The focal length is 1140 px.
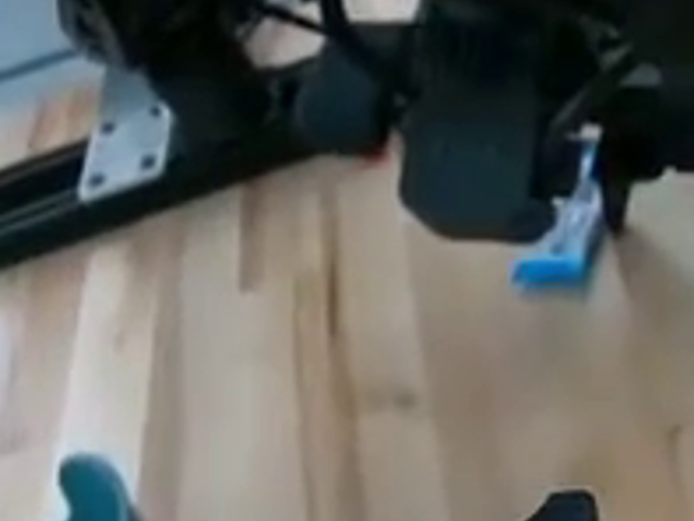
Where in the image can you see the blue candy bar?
(558,255)

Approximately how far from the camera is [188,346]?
0.57 m

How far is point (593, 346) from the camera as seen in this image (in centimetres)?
45.9

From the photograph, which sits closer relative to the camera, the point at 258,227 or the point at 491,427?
the point at 491,427

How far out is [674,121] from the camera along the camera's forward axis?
0.41m

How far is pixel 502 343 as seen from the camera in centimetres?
48.4

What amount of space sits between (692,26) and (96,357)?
0.36 metres

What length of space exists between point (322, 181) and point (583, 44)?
0.25 metres

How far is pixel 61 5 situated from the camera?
0.63 meters

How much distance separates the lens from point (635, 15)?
33.2 cm

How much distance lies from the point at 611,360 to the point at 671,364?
0.03 meters

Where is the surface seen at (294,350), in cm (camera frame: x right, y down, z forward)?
(-2.1, 4.1, 53.6)

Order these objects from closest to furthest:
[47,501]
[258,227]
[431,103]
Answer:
[431,103]
[47,501]
[258,227]

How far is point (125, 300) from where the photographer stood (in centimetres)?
61.8

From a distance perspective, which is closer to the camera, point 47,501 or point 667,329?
point 667,329

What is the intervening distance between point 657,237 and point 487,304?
0.08 metres

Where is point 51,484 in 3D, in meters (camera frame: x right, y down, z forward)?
(-0.124, 0.099, 0.537)

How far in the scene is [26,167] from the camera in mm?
725
